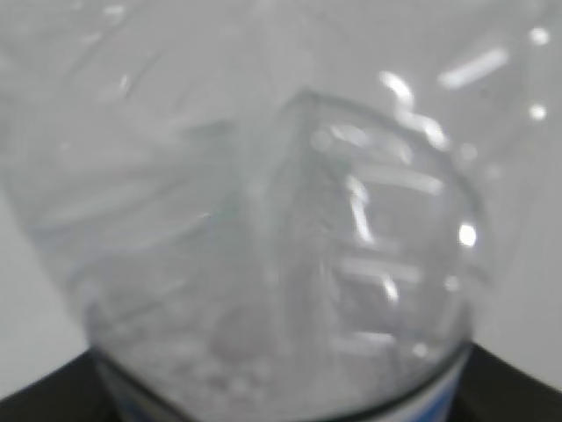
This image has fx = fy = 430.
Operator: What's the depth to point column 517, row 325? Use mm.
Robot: It's about 227 mm away.
